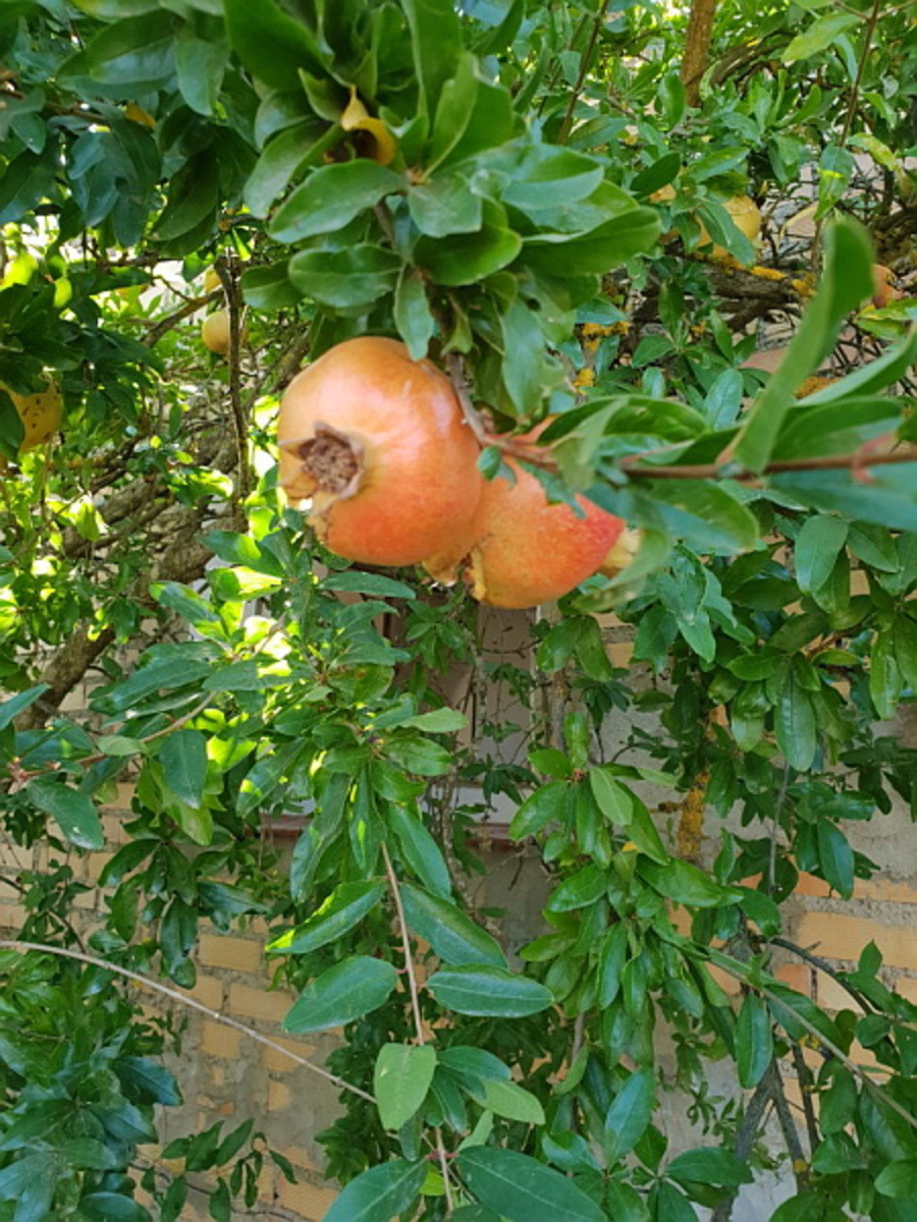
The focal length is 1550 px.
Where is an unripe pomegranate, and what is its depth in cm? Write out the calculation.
Location: (378, 453)
Edge pixels: (329, 350), (429, 556)
Apparent size = √((429 − 329)² + (556 − 350)²) = 229 px
Real size ≈ 7.3 cm
Distance from the camera = focal length × real size ÷ apparent size = 1550 × 7.3 ÷ 229 = 49.4 cm
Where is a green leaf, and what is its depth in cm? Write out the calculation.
Location: (808, 340)
Edge pixels: (745, 464), (864, 232)
Apparent size = √((864 − 745)² + (464 − 232)²) = 261 px
Real size ≈ 6.5 cm
Distance from the camera = focal length × real size ÷ apparent size = 1550 × 6.5 ÷ 261 = 38.6 cm
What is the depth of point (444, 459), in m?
0.49
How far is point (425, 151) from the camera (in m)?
0.49
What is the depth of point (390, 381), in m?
0.49
